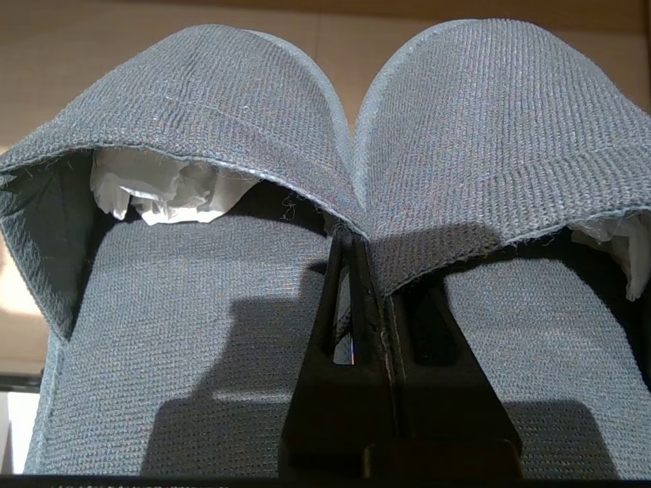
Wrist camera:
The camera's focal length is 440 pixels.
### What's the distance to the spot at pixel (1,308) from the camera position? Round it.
Approx. 0.63 m.

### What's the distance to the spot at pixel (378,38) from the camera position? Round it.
Approx. 0.65 m.

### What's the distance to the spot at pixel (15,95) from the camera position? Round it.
Approx. 0.67 m.

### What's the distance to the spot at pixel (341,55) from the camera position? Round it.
Approx. 0.65 m.

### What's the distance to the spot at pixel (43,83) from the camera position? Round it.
Approx. 0.67 m.

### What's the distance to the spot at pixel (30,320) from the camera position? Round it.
Approx. 0.63 m.

